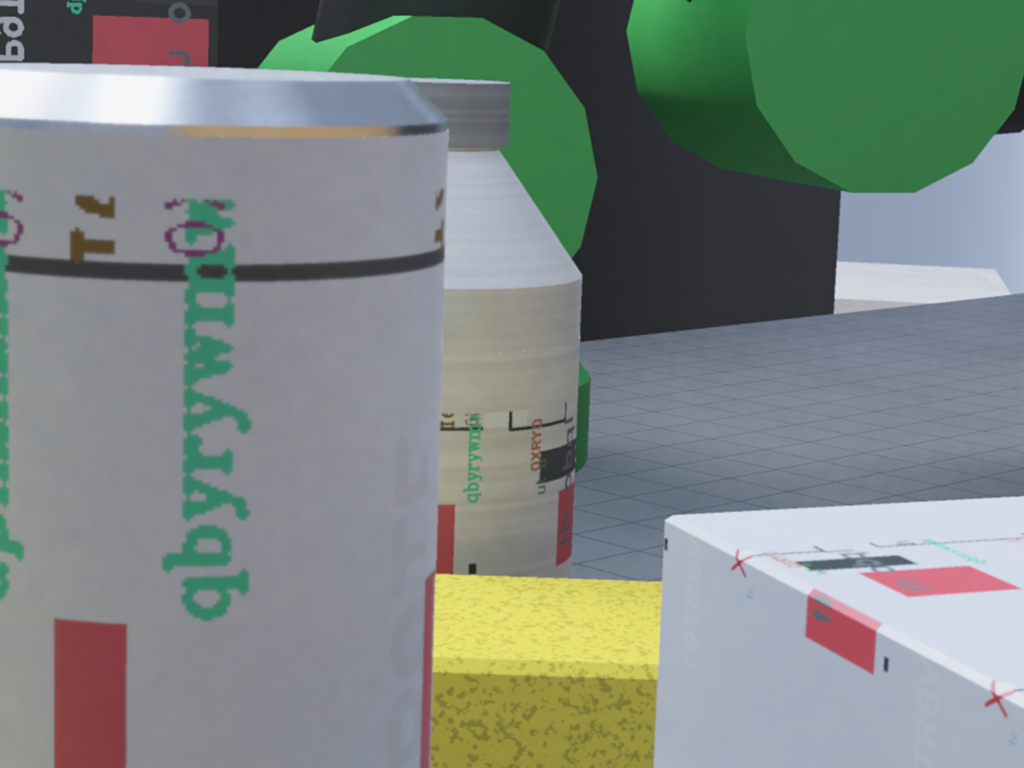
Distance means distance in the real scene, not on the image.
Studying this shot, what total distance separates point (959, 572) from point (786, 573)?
0.02m

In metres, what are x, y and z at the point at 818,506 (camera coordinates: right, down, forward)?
(0.094, 0.037, 0.662)

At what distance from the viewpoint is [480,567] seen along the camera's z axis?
1.431ft

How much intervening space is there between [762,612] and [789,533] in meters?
0.02

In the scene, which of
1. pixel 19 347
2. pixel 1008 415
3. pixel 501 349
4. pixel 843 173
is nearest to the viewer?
pixel 19 347

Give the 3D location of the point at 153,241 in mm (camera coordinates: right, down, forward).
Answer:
(-32, -13, 195)

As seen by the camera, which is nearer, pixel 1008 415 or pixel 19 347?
pixel 19 347

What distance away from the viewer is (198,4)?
59.9 centimetres

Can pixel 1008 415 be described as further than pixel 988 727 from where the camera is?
Yes

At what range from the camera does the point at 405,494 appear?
213 millimetres

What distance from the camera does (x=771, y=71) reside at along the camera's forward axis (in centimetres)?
64.7

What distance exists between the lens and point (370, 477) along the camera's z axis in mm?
208

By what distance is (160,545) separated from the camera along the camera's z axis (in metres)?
0.20

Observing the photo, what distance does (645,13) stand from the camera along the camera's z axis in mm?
726

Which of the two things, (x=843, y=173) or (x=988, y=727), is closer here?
(x=988, y=727)

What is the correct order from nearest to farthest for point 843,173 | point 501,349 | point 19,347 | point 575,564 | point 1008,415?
point 19,347, point 501,349, point 575,564, point 843,173, point 1008,415

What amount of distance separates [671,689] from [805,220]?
3.827 feet

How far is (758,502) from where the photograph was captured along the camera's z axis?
0.67m

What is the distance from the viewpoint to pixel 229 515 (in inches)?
7.87

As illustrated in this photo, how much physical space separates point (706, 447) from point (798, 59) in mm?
158

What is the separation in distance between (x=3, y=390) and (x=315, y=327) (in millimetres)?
29

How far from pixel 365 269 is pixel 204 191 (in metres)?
0.02

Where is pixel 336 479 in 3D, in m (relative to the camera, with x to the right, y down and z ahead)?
(-0.017, 0.009, 0.205)
